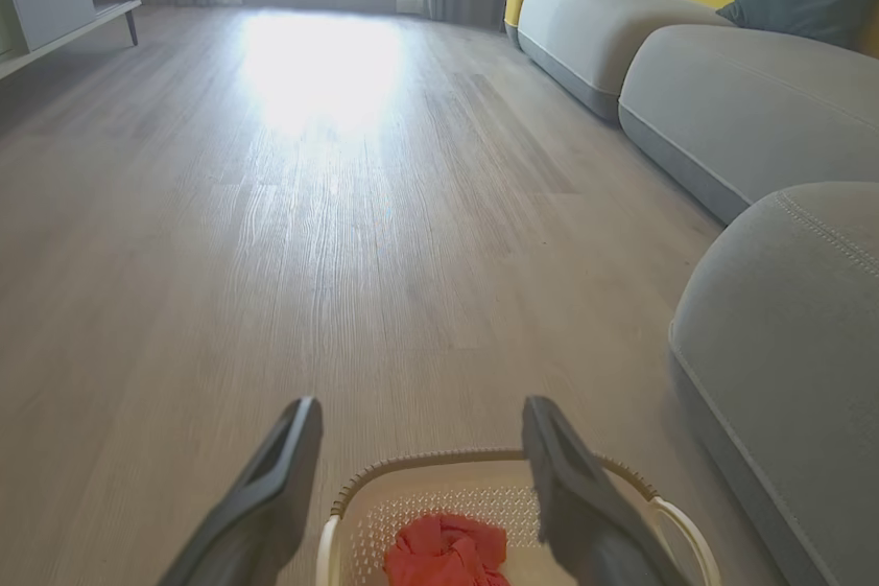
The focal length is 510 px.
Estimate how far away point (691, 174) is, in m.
1.21
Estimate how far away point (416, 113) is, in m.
1.58
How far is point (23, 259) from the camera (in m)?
0.86
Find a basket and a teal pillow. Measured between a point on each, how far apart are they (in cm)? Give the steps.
Basket: pixel (470, 483), depth ≈ 48.8 cm
Teal pillow: pixel (796, 18), depth ≈ 132.0 cm
Offset in the image plane ≈ 137.7 cm
Depth offset = 132.0 − 48.8 = 83.2 cm
Straight-line distance = √(offset in the image plane² + depth offset²) = √(137.7² + 83.2²) = 160.9 cm
